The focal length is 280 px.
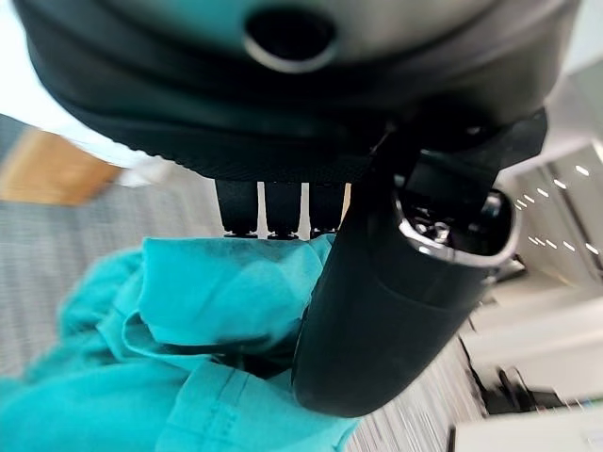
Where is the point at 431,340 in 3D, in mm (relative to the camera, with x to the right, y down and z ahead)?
(30, 27, 74)

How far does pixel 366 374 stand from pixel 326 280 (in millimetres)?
31

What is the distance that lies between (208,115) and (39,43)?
0.032 m

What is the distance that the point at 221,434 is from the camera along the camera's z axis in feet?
0.324

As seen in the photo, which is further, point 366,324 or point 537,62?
point 366,324

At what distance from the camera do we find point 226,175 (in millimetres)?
90

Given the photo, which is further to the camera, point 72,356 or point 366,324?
point 72,356

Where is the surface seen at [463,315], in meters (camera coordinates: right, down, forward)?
(0.036, 0.019, 0.069)

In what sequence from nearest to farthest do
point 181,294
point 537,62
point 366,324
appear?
1. point 537,62
2. point 366,324
3. point 181,294

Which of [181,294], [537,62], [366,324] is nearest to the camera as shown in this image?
[537,62]

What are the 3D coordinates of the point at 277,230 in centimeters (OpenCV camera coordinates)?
(-2.0, -0.4, 15.0)

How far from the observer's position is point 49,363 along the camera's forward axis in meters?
0.134

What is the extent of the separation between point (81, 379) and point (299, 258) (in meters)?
0.102

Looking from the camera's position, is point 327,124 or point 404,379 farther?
point 404,379

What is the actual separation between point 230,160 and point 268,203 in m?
0.060

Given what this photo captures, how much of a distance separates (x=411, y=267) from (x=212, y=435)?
0.302 ft

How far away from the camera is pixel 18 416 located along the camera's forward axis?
11.0 centimetres

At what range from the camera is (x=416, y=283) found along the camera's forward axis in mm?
63

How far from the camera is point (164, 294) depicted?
0.110m

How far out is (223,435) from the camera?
0.325 ft

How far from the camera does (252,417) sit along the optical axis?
0.331 ft

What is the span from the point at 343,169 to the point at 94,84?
0.057 metres

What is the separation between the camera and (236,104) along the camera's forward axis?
0.056 m
